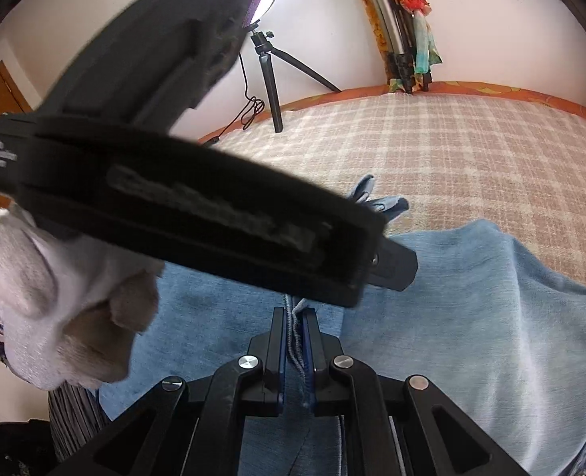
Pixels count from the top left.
Operator: What's the camera depth reading for the spot at (216, 350)? Report lengths in millimetres.
Robot: 173mm.
Operator: What distance separates the pants at (466, 312) from the camera? Report lengths in millimetres.
Robot: 113mm.
Operator: Compare the depth of the spot at (460, 114) and the black tripod at (270, 79); which is closer to the camera?
Robot: The spot at (460, 114).
Operator: Guess how far the spot at (224, 317) is from the lens. Report lengths in millimetres.
Robot: 191mm.
Operator: Please compute the straight-line distance between the black tripod at (270, 79) and the spot at (460, 114). Report lengths in millimetres.
Robot: 315mm.
